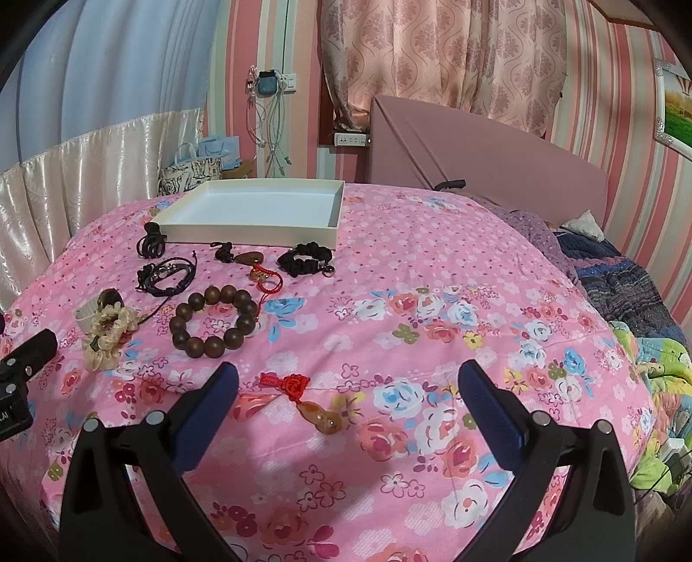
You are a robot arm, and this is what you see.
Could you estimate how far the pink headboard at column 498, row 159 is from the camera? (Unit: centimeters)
That's 112 cm.
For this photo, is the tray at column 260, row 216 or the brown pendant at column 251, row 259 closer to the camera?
It looks like the brown pendant is nearer.
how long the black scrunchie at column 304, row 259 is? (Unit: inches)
It's about 3 in long.
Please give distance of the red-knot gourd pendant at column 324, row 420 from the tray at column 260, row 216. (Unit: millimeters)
About 376 mm, straight-line.
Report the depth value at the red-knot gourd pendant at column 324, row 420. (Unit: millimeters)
About 175 mm from the camera.
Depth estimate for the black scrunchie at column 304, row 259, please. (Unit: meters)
Maybe 0.34 m.
